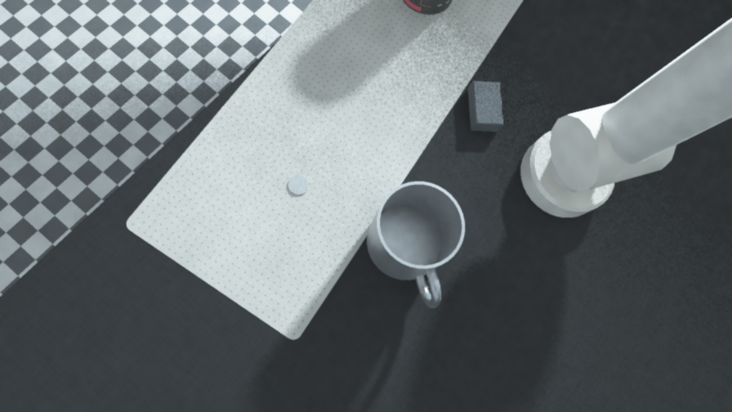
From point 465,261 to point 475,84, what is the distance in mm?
220

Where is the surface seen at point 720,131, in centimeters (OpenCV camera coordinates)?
(47.5, -10.0, 66.6)

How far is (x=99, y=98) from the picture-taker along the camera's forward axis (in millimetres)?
1331

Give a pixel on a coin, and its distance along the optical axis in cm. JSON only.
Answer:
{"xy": [298, 185], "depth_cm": 57.8}

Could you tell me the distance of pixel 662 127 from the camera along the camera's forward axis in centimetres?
41.5

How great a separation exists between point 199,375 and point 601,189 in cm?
49.3

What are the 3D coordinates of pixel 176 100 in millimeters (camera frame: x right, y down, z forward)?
(-514, -288, 1354)

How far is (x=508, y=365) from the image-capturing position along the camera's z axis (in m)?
0.551

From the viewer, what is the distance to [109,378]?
503 millimetres

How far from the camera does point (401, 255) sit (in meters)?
0.567

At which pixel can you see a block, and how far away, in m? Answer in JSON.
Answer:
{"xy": [485, 106], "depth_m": 0.611}

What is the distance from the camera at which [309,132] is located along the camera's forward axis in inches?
23.59

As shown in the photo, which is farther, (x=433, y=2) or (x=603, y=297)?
(x=433, y=2)

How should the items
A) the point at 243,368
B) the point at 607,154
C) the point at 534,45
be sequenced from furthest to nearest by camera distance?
the point at 534,45 → the point at 243,368 → the point at 607,154

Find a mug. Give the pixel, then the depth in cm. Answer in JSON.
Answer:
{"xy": [416, 235], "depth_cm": 57.5}

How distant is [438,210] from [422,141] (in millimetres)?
106

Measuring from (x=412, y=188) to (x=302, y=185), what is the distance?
136 mm

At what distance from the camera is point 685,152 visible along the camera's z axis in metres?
0.651

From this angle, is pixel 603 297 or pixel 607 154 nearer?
pixel 607 154

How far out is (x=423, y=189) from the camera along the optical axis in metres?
0.518
